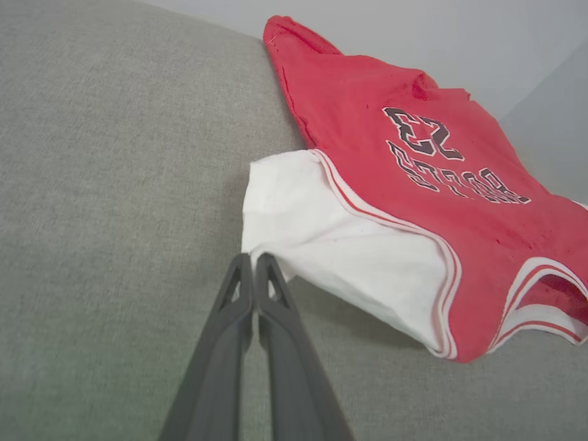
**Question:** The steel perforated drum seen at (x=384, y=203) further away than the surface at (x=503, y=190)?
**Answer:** steel perforated drum not found

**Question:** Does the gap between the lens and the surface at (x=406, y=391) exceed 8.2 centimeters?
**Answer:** yes

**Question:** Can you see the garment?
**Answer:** yes

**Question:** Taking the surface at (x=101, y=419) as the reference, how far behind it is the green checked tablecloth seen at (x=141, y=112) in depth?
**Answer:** no green checked tablecloth in view

